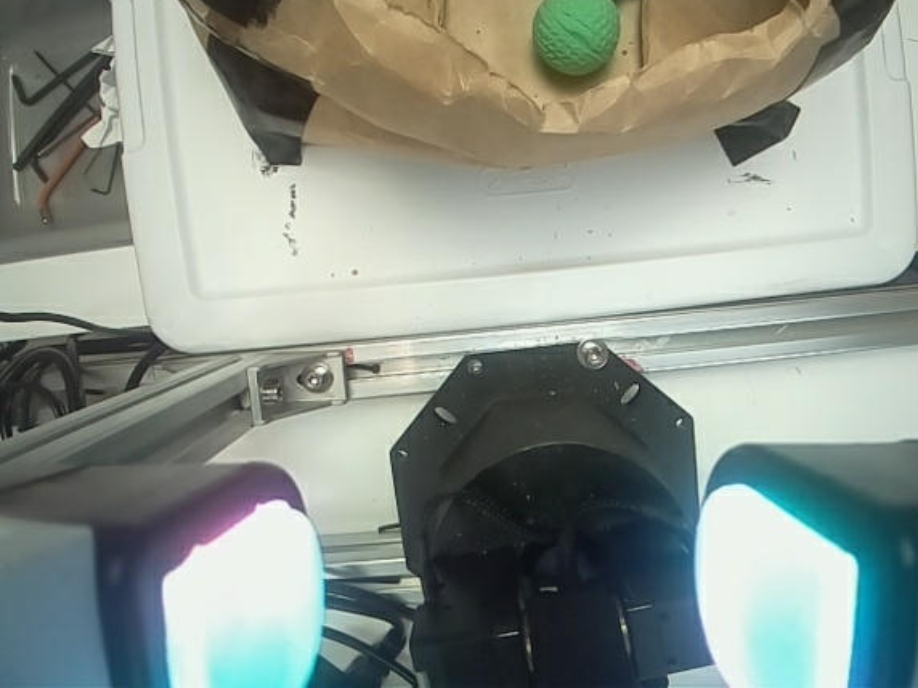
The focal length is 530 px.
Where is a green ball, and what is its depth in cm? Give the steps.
Position in the image: (575, 29)
Edge pixels: (533, 28), (618, 28)
Size in the image = 618 − 533 = 85 px
True size ≈ 4.0 cm
Depth = focal length × true size ÷ size in the image = 530 × 4.0 ÷ 85 = 24.9 cm
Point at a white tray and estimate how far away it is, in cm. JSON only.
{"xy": [347, 246], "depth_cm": 27.2}
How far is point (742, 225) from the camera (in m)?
0.265
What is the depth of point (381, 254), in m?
0.271
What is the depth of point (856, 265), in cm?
26.2
